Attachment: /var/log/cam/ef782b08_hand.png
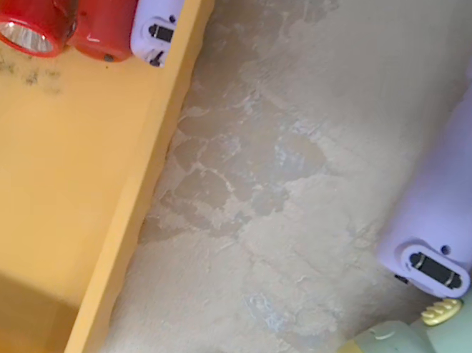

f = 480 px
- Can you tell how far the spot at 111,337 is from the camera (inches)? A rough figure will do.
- About 11 in.
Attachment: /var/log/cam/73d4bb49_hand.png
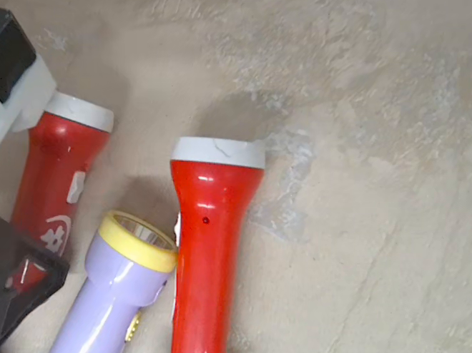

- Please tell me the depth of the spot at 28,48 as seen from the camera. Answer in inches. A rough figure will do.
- About 8 in.
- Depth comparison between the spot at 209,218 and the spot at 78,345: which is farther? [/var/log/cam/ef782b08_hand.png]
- The spot at 209,218.
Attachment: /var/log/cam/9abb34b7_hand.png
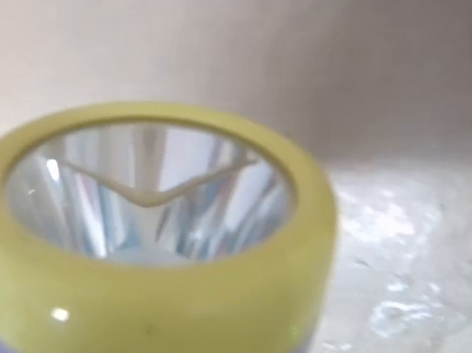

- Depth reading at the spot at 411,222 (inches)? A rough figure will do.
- About 6 in.
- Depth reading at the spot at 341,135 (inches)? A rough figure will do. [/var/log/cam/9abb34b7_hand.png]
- About 6 in.
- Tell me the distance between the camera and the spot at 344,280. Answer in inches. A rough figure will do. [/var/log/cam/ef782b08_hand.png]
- About 10 in.
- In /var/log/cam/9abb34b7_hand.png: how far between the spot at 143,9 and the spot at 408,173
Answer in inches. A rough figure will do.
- About 4 in.
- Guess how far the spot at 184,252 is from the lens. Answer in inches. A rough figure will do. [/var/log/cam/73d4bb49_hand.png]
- About 10 in.
